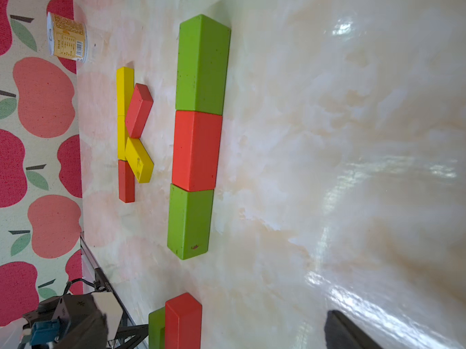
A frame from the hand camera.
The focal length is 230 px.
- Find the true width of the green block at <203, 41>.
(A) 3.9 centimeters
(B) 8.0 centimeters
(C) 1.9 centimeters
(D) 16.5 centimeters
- (A) 3.9 centimeters
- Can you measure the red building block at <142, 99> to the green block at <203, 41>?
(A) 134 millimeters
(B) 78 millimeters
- (A) 134 millimeters
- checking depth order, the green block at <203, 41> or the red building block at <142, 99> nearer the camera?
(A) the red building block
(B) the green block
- (B) the green block
